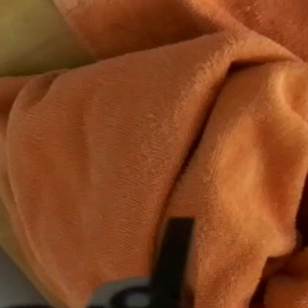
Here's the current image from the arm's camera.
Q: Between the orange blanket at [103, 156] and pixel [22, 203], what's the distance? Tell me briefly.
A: Looks like 2.9 in.
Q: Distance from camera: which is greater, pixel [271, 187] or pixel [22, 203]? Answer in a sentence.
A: That's pixel [22, 203].
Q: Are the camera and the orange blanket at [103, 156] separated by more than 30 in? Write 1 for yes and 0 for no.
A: 0
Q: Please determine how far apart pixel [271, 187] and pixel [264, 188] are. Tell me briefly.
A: Around 0.2 in.
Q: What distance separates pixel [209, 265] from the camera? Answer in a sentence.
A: It's 12.7 in away.
